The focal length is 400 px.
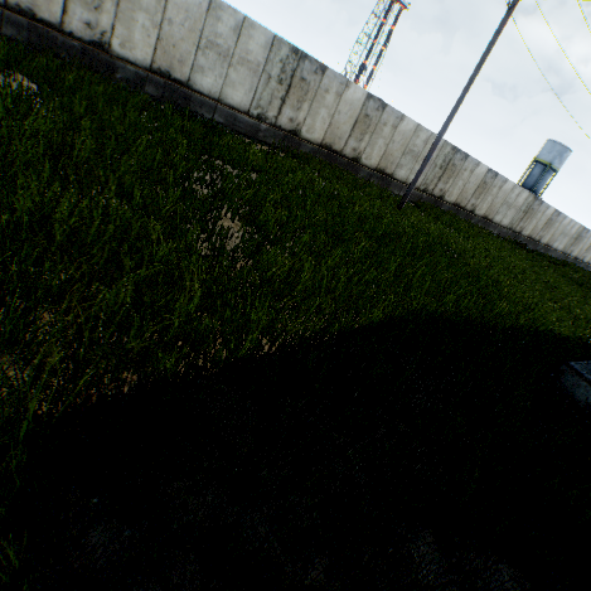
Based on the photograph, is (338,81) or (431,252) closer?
(431,252)

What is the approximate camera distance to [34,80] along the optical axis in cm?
1000

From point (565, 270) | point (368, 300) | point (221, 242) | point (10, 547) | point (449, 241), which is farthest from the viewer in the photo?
point (565, 270)

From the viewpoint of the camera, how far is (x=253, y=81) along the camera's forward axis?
1555 cm

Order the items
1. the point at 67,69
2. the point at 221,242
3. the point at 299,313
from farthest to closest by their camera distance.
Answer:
the point at 67,69
the point at 221,242
the point at 299,313

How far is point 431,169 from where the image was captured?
2217 centimetres

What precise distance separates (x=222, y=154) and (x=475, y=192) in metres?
19.6

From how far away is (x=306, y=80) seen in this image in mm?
16344

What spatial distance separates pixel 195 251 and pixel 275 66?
507 inches

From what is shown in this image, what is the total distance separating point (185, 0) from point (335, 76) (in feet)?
20.2

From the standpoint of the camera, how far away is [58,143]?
6.80m

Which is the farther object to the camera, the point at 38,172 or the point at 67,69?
the point at 67,69

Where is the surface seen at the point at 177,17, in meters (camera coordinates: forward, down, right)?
(13.47, -8.87, -3.69)

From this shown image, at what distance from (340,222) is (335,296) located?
484 centimetres

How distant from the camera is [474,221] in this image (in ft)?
87.6

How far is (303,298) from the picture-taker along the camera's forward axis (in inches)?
245

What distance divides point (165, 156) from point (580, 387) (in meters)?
9.43

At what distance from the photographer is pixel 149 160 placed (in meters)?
8.00

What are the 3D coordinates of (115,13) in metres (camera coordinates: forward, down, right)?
(12.82, -8.43, -5.29)

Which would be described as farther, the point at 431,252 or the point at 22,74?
the point at 431,252

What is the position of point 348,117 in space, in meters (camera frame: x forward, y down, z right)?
(18.09, -7.99, 2.44)

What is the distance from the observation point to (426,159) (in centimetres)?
1575

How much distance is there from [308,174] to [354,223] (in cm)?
404
